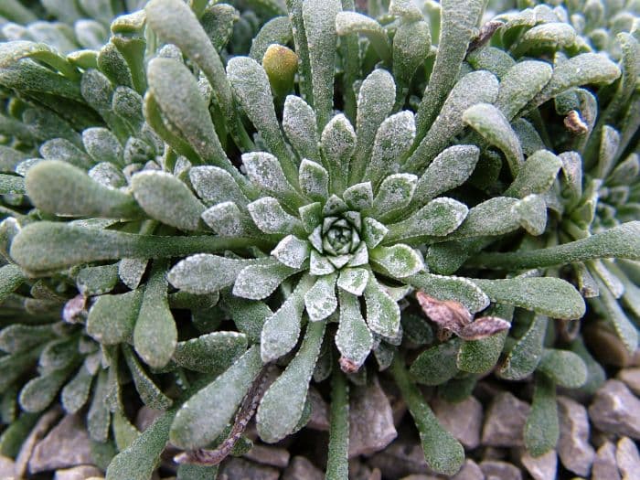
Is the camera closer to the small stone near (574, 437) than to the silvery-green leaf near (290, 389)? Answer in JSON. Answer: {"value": false}
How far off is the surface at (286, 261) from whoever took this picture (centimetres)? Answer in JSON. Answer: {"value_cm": 13.2}
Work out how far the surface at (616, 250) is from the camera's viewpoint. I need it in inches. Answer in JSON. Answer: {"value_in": 5.2}
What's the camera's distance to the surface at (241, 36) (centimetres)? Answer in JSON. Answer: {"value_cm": 16.7}
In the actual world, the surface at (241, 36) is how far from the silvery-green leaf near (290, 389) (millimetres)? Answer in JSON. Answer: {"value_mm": 75}
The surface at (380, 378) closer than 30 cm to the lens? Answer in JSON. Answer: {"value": true}
